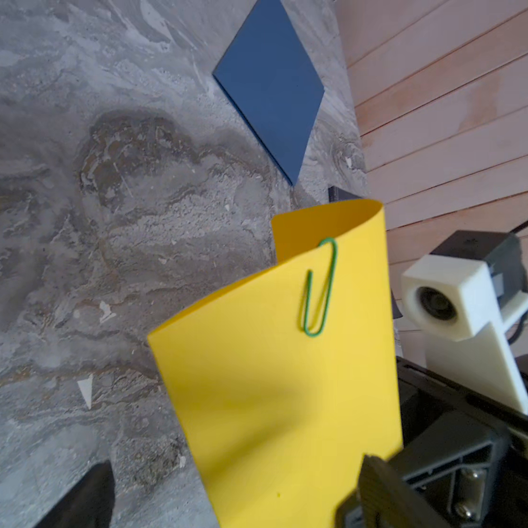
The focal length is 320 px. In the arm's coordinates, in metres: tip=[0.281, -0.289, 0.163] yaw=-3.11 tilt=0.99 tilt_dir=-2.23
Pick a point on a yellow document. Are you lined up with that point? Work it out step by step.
Yellow document: pixel (285, 402)
Going straight down, the gripper lands at: (221, 467)
Error right in the picture ≈ 0.017 m
Error up in the picture ≈ 0.017 m
Picture right, in the arm's axes = (cos(yaw), sin(yaw)) = (cos(-3.11), sin(-3.11)) = (-1.000, -0.032)
Picture up, in the arm's axes = (-sin(yaw), cos(yaw)) = (0.032, -1.000)
Move = error right × picture right + error up × picture up = 0.017 × (-1.000, -0.032) + 0.017 × (0.032, -1.000) = (-0.016, -0.018) m
New position = tip + move = (0.281, -0.289) + (-0.016, -0.018) = (0.265, -0.307) m
Length of the move = √((-0.016)² + (-0.018)²) = 0.024 m
Lined up (within 0.02 m)? 0.024 ≥ 0.02, so no
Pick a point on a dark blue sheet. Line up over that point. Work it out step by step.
Dark blue sheet: pixel (266, 76)
Going straight down, the gripper lands at: (221, 467)
Error right in the picture ≈ 0.175 m
Error up in the picture ≈ 0.351 m
Picture right, in the arm's axes = (cos(yaw), sin(yaw)) = (cos(-3.11), sin(-3.11)) = (-1.000, -0.032)
Picture up, in the arm's axes = (-sin(yaw), cos(yaw)) = (0.032, -1.000)
Move = error right × picture right + error up × picture up = 0.175 × (-1.000, -0.032) + 0.351 × (0.032, -1.000) = (-0.164, -0.357) m
New position = tip + move = (0.281, -0.289) + (-0.164, -0.357) = (0.117, -0.646) m
Length of the move = √((-0.164)² + (-0.357)²) = 0.393 m
Already lined up (within 0.02 m)? 0.393 ≥ 0.02, so no
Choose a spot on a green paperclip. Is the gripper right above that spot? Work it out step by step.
Green paperclip: pixel (329, 240)
Going straight down, the gripper lands at: (221, 467)
Error right in the picture ≈ 0.010 m
Error up in the picture ≈ 0.063 m
Picture right, in the arm's axes = (cos(yaw), sin(yaw)) = (cos(-3.11), sin(-3.11)) = (-1.000, -0.032)
Picture up, in the arm's axes = (-sin(yaw), cos(yaw)) = (0.032, -1.000)
Move = error right × picture right + error up × picture up = 0.010 × (-1.000, -0.032) + 0.063 × (0.032, -1.000) = (-0.008, -0.063) m
New position = tip + move = (0.281, -0.289) + (-0.008, -0.063) = (0.273, -0.352) m
Length of the move = √((-0.008)² + (-0.063)²) = 0.064 m
Lined up (within 0.02 m)? 0.064 ≥ 0.02, so no
